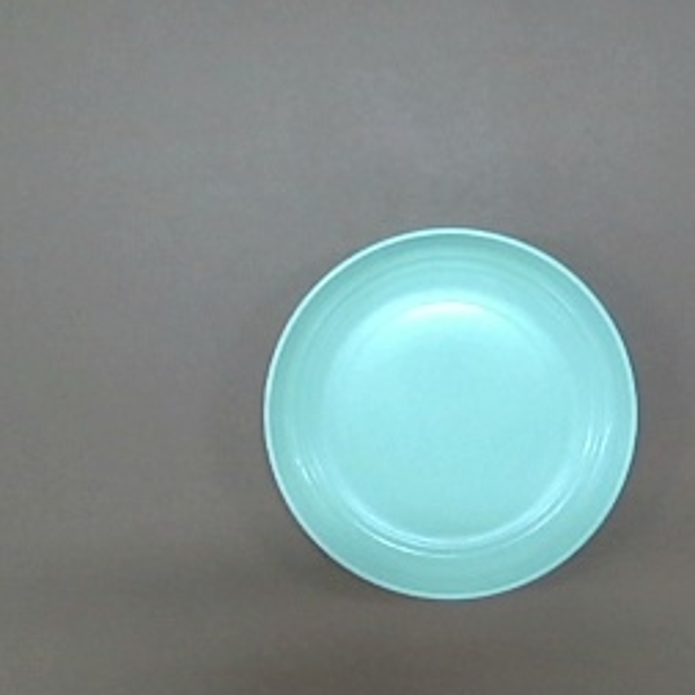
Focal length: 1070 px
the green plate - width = 0.197m
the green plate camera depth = 0.585m
